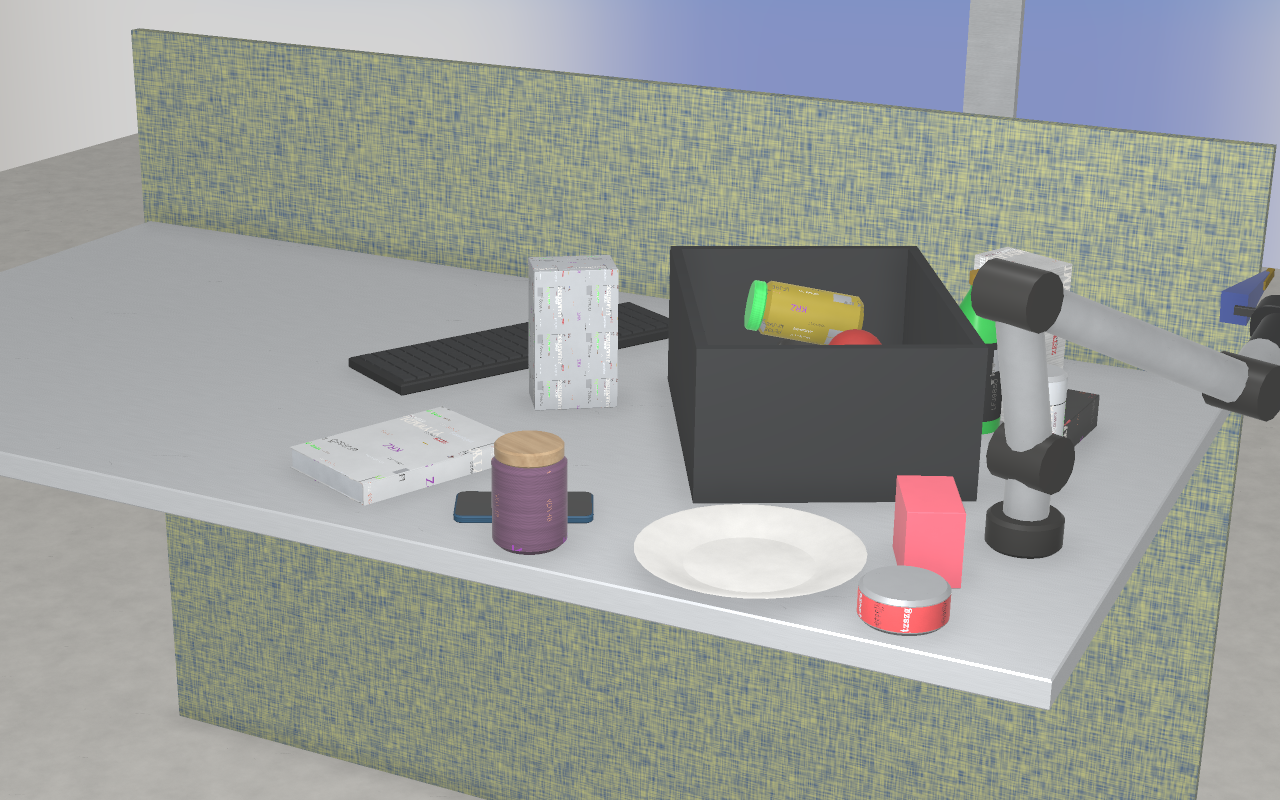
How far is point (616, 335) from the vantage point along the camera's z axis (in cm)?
233.7

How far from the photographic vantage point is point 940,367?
205.4cm

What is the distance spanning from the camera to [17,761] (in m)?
3.303

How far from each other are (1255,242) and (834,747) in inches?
37.81

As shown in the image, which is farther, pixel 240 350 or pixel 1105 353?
pixel 240 350

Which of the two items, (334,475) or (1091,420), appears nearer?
(334,475)

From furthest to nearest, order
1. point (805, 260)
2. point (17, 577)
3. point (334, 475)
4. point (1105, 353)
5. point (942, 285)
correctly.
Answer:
point (17, 577) > point (805, 260) > point (942, 285) > point (334, 475) > point (1105, 353)

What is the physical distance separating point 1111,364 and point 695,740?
885mm

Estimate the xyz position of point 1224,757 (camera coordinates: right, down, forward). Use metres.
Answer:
(0.986, 0.603, 3.371)

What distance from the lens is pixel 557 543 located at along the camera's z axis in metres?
1.963

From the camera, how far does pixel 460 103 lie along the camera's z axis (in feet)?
9.334

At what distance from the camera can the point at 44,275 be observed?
2.859 metres

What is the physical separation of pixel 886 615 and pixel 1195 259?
0.881 m

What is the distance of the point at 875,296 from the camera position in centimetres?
243.1

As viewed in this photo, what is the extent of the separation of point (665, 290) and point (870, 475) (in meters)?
0.766

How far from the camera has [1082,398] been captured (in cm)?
230.0

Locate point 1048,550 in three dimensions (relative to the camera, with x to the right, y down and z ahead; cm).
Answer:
(40.2, 14.8, 196.6)
